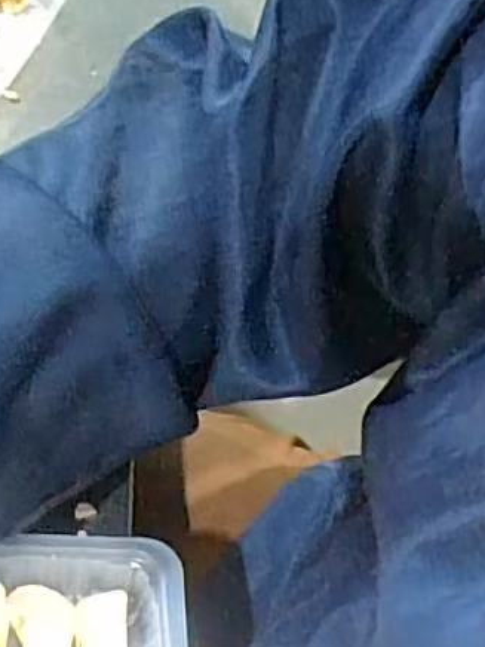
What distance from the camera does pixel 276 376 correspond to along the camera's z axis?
0.300 m

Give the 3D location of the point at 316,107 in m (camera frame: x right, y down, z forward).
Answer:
(0.021, -0.062, 0.256)

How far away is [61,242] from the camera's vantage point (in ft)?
0.821

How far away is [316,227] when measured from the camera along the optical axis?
10.48 inches

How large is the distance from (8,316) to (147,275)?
46mm

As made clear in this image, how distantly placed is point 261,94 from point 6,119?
346 millimetres

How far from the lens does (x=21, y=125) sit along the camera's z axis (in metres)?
0.564

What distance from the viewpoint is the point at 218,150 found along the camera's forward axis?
26.3 cm

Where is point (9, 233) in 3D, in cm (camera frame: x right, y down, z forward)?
(-6.8, -2.6, 24.6)

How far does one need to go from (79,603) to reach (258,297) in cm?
13.0

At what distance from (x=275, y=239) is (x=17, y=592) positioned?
0.515 feet

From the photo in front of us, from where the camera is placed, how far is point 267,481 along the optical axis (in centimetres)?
47.7

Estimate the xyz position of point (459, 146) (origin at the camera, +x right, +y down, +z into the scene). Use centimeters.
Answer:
(5.9, -4.8, 24.6)

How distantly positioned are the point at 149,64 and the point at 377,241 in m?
0.094

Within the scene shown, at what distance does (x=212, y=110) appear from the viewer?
0.878 feet

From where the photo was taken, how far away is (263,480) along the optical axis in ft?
1.565

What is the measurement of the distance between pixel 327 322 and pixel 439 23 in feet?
0.307

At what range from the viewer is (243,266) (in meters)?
0.273
